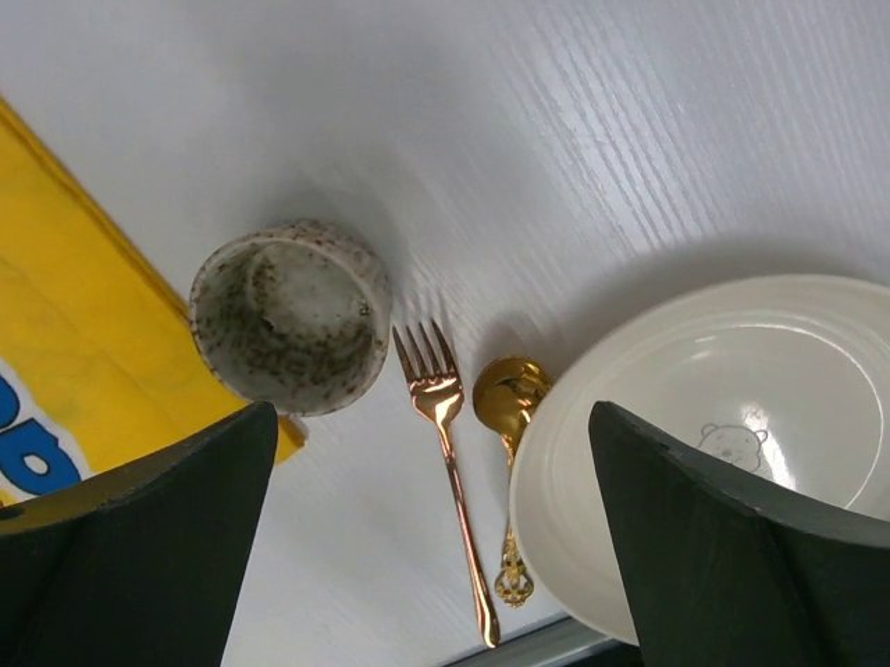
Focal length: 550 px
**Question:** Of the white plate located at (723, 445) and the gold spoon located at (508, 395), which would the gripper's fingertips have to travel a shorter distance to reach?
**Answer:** gold spoon

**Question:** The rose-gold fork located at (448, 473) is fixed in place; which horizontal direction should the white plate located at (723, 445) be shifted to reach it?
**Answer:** left

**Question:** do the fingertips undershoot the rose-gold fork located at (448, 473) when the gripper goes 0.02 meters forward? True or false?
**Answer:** True

